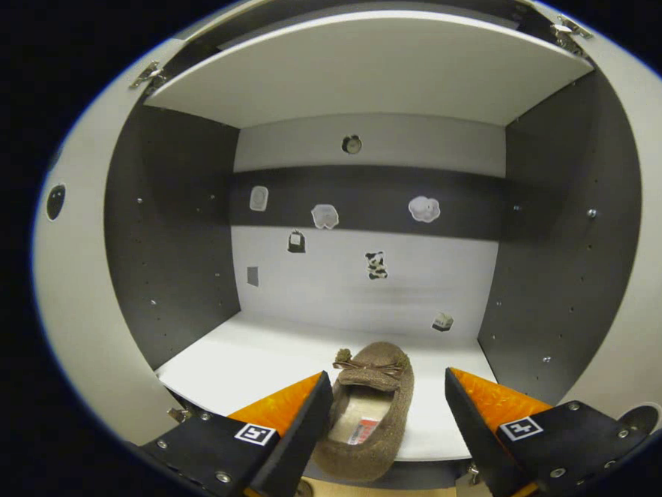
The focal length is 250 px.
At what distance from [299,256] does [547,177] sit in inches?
16.39

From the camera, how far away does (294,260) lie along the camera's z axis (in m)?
0.45

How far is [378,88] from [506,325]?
427mm

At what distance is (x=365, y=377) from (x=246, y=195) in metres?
0.41

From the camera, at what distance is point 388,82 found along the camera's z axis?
0.24 metres

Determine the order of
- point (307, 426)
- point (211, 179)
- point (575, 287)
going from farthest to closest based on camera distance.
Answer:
point (211, 179) > point (575, 287) > point (307, 426)

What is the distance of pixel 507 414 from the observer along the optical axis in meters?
0.06

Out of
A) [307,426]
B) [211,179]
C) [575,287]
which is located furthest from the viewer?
[211,179]

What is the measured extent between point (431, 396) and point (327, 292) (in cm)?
27.6

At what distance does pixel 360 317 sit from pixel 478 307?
22.7 cm

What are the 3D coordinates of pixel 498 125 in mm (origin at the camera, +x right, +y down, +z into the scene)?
(265, -248, 282)

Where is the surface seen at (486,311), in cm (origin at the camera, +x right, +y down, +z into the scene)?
(27.5, 12.8, 34.9)

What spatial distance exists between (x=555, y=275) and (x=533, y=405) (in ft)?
0.58

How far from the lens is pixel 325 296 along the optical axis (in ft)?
1.48

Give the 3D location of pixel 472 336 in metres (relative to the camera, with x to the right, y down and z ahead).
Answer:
(0.269, 0.196, 0.377)

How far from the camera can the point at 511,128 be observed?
0.26 metres

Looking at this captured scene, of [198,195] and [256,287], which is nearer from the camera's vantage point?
[198,195]

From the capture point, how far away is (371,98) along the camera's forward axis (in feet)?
0.97

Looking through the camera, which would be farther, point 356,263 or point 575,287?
point 356,263

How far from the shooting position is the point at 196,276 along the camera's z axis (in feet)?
1.26

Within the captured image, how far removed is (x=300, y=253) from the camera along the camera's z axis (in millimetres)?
444

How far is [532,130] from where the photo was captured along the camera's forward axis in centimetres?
19.1

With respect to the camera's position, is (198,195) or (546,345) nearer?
(546,345)
